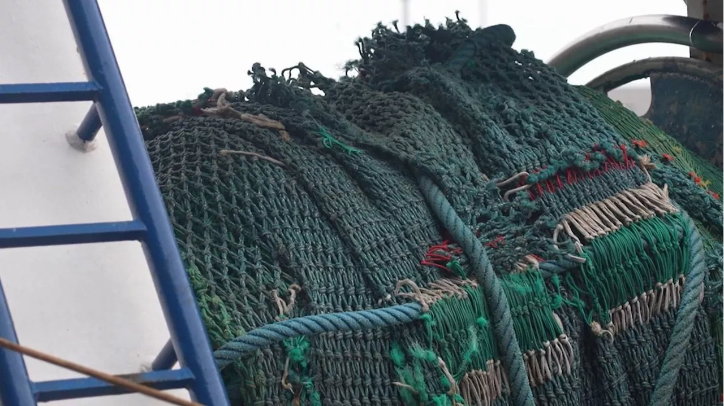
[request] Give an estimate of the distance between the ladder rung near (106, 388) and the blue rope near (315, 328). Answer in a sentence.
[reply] A straight line from the ladder rung near (106, 388) to the blue rope near (315, 328) would be 2.1 ft long.
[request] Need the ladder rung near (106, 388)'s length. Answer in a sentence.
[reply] The real-world length of the ladder rung near (106, 388) comes to approximately 1.1 ft.
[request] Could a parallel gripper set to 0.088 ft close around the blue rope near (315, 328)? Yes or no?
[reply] no
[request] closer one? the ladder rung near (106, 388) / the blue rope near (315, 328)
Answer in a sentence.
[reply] In the depth comparison of the ladder rung near (106, 388) and the blue rope near (315, 328), the closer one is the ladder rung.
